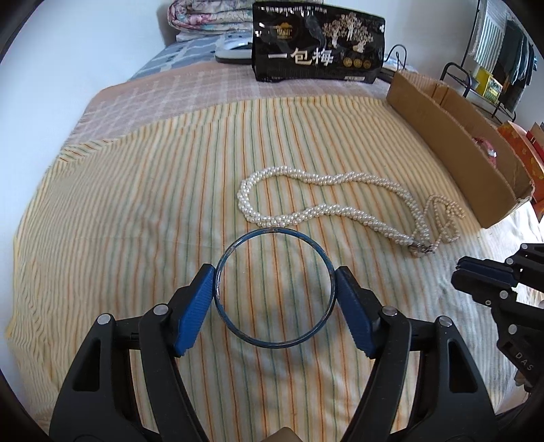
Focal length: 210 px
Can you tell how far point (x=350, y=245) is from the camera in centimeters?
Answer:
Around 14.7 centimeters.
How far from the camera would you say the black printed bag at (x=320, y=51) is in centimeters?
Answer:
Around 25.9 centimeters.
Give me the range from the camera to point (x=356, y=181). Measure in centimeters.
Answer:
Around 17.9 centimeters.
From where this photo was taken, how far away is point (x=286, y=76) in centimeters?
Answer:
Around 29.0 centimeters.
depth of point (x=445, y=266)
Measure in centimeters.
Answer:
Around 13.5 centimeters.
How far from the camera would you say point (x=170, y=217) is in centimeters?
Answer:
Around 15.7 centimeters.
